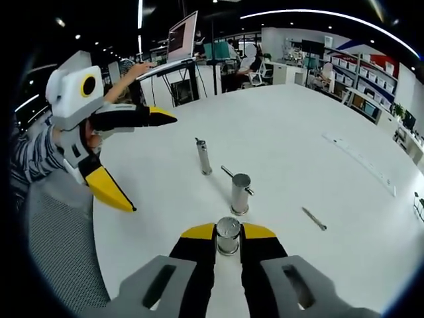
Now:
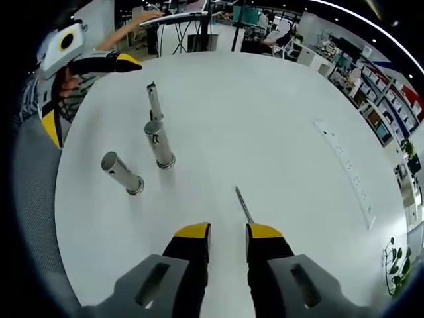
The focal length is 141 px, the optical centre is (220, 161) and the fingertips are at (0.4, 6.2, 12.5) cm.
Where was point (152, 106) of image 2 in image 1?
[201, 161]
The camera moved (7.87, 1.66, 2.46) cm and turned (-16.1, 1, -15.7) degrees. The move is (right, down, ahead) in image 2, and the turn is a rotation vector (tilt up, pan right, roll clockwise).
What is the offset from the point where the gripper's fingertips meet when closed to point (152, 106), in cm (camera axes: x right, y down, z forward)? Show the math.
In image 1: (201, 161)
Lens distortion: too large to triangulate
Depth ≈ 18.1 cm
Right of the camera ≈ -10.2 cm
Down from the camera ≈ -8.3 cm
Offset = (right, down, depth) - fingertips = (-10.2, -8.3, 18.1) - (0.4, 6.2, 12.5) = (-10.6, -14.5, 5.6) cm
If I closed now, would that point be between the fingertips? no
